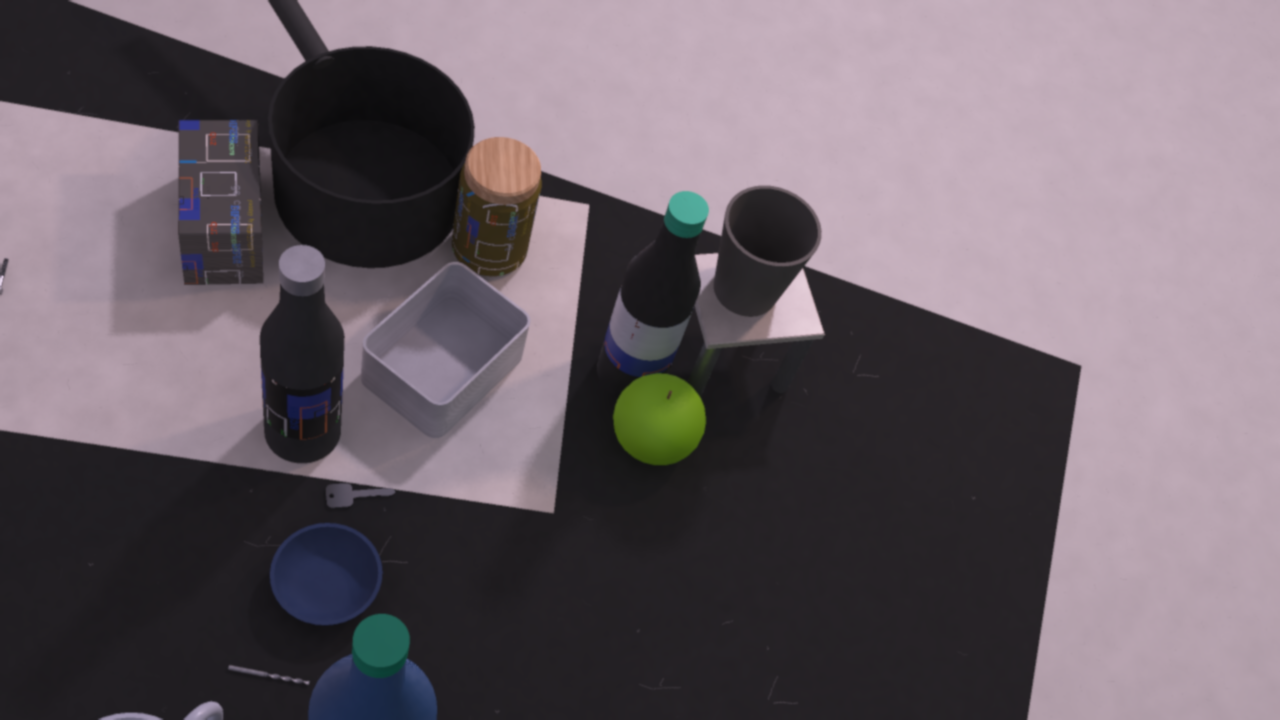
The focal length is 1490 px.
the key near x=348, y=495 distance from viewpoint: 1.17 m
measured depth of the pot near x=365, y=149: 1.34 m
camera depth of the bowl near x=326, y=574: 1.13 m
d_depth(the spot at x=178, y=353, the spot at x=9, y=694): 0.16 m
